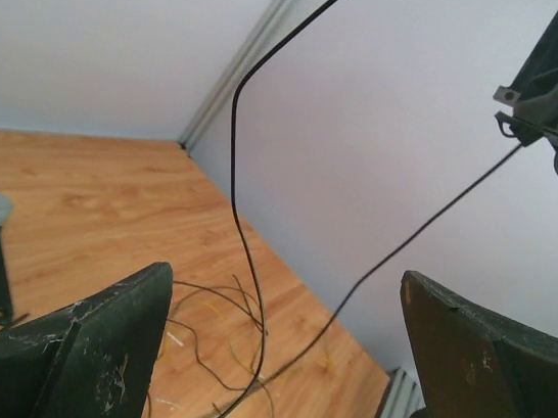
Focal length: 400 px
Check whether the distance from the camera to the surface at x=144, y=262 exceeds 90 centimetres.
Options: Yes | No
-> No
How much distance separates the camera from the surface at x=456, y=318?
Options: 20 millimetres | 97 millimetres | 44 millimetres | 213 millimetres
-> 97 millimetres
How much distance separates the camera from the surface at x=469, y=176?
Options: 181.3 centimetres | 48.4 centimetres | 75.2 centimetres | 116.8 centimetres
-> 75.2 centimetres
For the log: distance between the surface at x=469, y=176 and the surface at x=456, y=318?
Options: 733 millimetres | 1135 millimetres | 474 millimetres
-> 733 millimetres
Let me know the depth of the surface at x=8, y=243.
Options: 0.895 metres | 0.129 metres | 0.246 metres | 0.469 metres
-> 0.469 metres
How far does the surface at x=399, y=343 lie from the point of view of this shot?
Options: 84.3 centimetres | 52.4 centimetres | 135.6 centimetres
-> 84.3 centimetres
